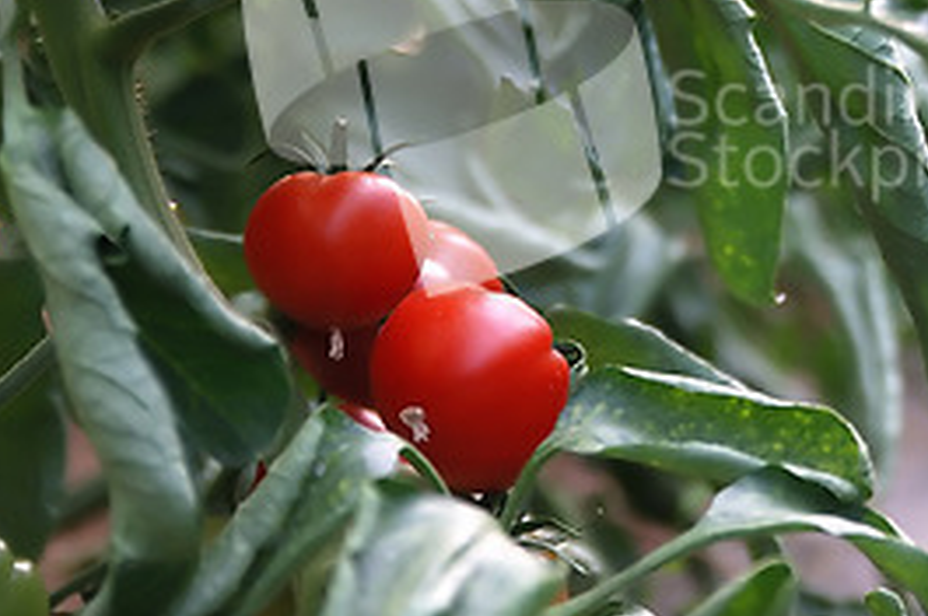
Width across the red tomato at (471,383), please.
1. 8.1 centimetres
2. 4.7 centimetres
2
Depth to the red tomato at (471,383), please.
1. 64.5 centimetres
2. 34.0 centimetres
3. 17.9 centimetres
4. 122.5 centimetres
1
